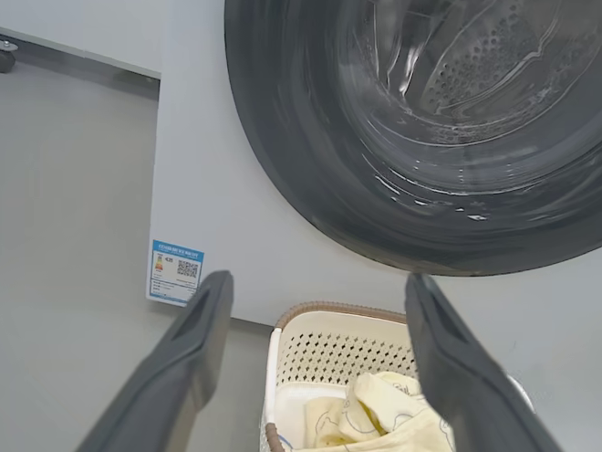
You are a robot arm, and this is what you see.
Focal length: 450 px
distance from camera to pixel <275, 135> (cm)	43.0
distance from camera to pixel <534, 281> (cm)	55.8
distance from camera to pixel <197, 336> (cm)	9.0
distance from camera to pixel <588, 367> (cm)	80.3
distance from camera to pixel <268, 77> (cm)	40.0
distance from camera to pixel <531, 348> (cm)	64.2
